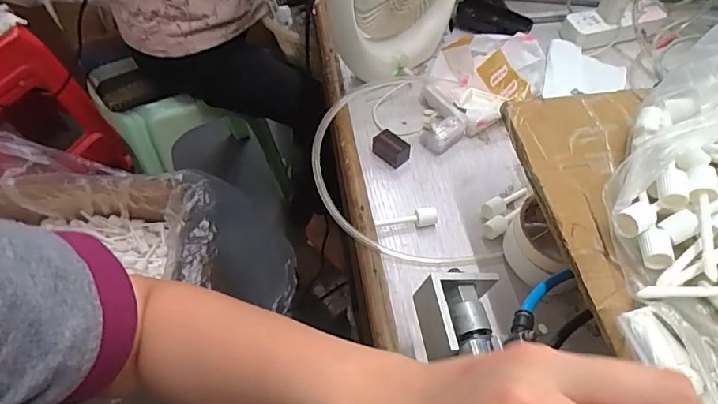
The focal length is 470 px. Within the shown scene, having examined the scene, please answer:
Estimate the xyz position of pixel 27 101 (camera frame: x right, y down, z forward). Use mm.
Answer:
(-997, -304, 1558)

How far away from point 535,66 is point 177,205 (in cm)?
61.6

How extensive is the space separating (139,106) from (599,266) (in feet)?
3.24

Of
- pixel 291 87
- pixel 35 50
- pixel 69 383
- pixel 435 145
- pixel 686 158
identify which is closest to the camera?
pixel 69 383

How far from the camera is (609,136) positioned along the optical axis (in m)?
0.36

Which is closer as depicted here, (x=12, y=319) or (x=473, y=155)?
(x=12, y=319)

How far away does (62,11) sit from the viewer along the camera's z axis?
1.32 metres

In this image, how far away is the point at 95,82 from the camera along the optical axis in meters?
1.06

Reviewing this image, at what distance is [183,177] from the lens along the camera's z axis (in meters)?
0.84

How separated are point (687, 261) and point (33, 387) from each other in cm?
36.9

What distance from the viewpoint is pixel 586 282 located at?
284 millimetres

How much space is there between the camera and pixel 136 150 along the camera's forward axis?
43.64 inches

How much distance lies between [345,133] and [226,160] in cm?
103.7

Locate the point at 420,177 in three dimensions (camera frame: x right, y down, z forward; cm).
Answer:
(7.3, -2.7, 53.2)

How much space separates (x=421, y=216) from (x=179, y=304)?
254 millimetres

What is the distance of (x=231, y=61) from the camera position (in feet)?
3.16

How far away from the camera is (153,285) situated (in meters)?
0.31

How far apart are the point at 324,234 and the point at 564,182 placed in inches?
34.14

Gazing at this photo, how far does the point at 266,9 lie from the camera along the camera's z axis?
1.01 metres

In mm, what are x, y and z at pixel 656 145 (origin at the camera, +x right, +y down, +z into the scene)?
(203, -39, 297)

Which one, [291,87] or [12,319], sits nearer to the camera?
[12,319]

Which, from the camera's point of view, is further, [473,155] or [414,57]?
[414,57]

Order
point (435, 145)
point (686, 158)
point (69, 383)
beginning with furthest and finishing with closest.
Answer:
point (435, 145) > point (686, 158) > point (69, 383)
